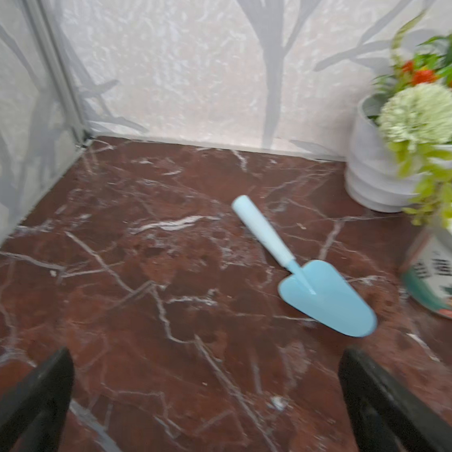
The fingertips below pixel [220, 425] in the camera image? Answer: no
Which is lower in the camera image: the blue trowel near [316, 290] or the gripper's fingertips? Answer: the gripper's fingertips
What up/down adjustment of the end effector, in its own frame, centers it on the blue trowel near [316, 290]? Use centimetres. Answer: down 12.3cm
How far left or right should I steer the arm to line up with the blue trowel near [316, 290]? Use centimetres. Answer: right 12.6cm
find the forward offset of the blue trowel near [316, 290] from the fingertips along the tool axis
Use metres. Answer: 0.170m
